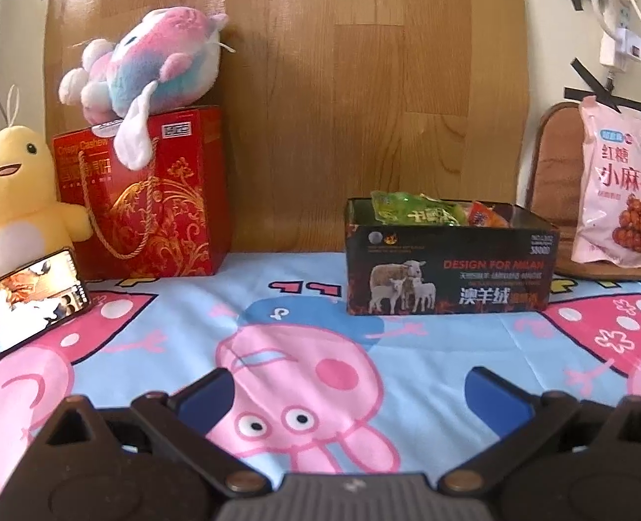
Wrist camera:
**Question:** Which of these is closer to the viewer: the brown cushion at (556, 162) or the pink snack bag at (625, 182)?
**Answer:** The pink snack bag

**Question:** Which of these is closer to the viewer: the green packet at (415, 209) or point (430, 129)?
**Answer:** The green packet at (415, 209)

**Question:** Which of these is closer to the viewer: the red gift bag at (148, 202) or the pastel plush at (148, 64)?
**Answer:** The pastel plush

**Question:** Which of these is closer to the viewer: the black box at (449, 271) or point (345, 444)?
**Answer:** Point (345, 444)

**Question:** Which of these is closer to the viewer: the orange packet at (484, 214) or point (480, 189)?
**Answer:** The orange packet at (484, 214)

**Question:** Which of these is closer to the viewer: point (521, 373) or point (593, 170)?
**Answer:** Point (521, 373)

